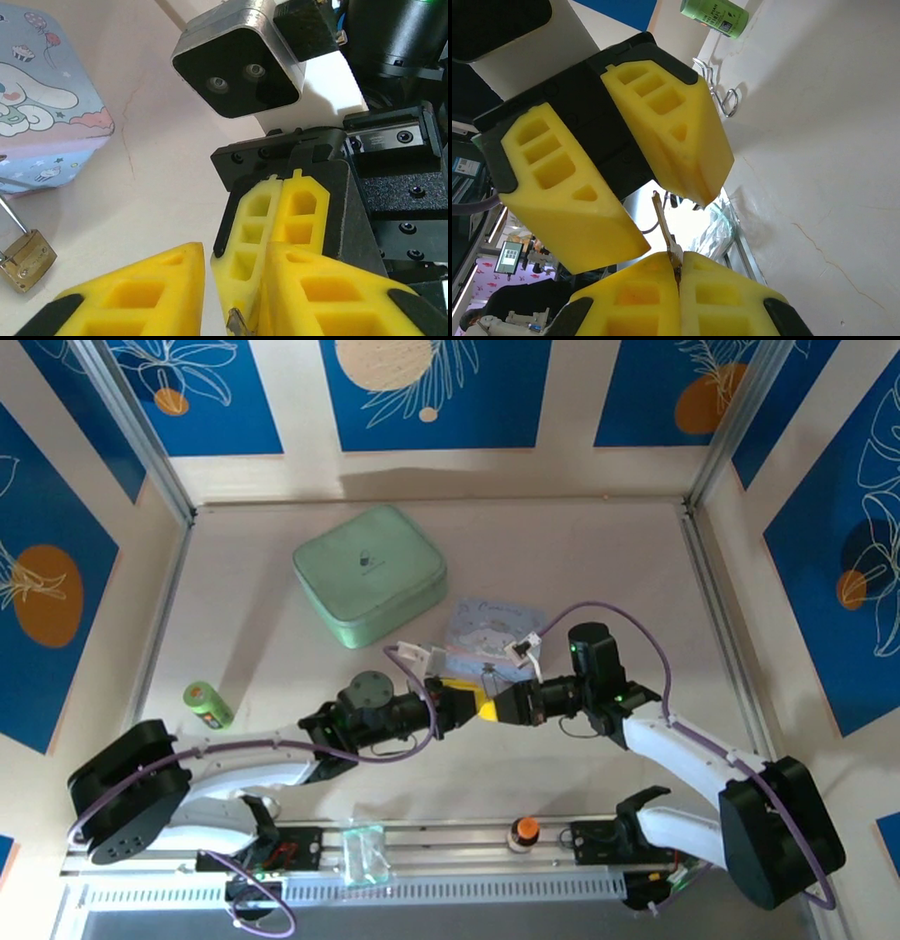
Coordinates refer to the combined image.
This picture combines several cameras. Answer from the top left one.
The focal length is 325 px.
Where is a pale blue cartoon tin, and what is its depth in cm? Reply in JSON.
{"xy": [23, 117], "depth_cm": 19.7}
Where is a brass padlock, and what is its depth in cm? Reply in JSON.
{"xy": [26, 259], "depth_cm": 20.2}
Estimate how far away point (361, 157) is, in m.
0.142
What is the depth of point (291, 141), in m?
0.144
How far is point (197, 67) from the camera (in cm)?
12.6
